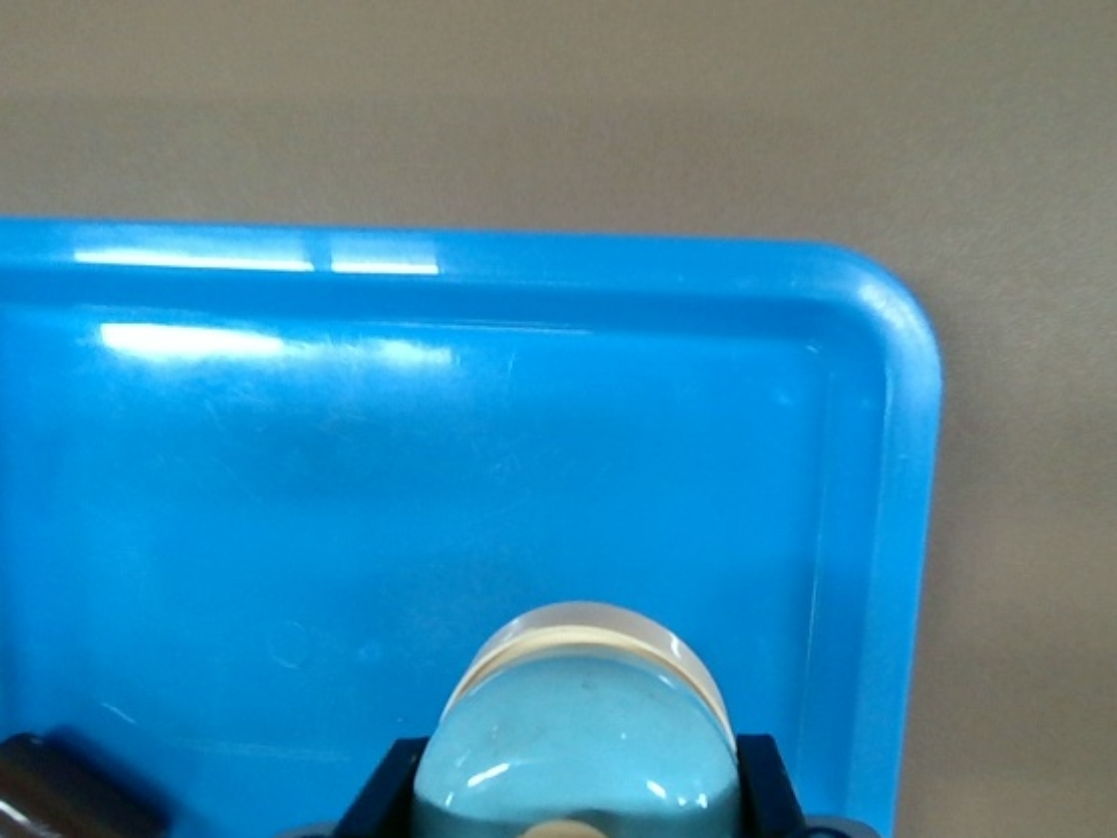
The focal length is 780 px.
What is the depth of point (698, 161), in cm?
22.4
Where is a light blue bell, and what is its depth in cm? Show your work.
Position in the image: (581, 806)
Endpoints: (414, 782), (738, 782)
Size in the image = 738 - 414 = 324 px
Real size: about 5.2 cm
Depth = focal length * real size / size in the image = 780 * 5.2 / 324 = 12.5 cm
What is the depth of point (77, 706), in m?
0.275
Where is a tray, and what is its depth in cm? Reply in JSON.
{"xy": [903, 505], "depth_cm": 20.0}
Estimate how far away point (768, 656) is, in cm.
23.8
